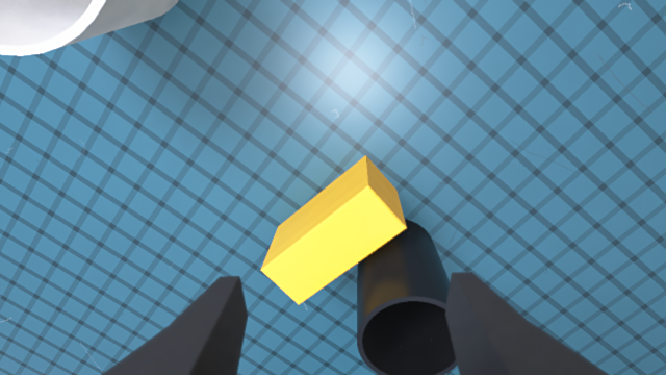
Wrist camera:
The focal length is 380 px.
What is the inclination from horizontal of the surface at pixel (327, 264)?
0°

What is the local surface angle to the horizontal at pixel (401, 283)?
90°

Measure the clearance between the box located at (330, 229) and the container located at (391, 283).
0.3 inches

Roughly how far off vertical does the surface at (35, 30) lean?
9°

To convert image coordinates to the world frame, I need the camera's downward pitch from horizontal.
68°

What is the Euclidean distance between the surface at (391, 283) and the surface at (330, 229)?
1.5 inches

